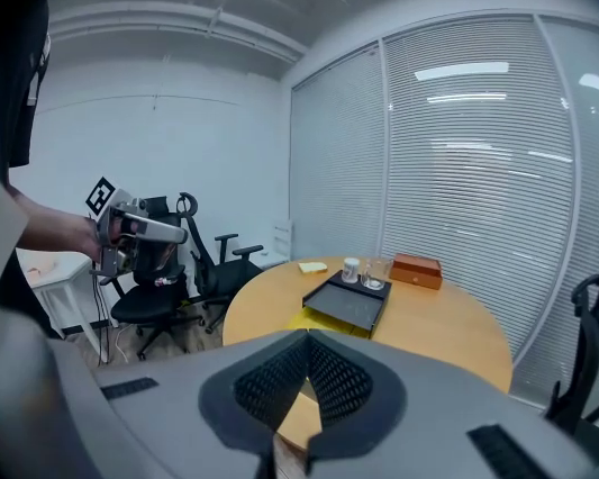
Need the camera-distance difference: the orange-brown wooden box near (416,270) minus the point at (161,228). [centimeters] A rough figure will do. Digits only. 50
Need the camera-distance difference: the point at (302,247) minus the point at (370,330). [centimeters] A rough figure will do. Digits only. 148
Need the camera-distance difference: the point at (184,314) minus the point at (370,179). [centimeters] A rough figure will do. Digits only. 29
